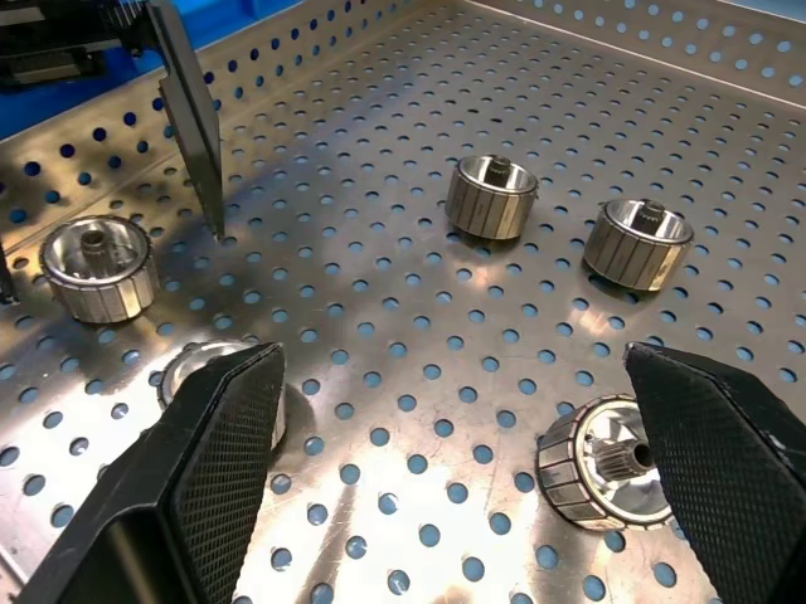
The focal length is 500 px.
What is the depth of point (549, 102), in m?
0.287
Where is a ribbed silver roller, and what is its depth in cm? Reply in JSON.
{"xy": [96, 263], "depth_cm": 18.1}
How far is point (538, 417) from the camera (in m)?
0.170
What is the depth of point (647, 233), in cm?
19.9
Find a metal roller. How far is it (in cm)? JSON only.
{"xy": [491, 198], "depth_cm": 20.2}
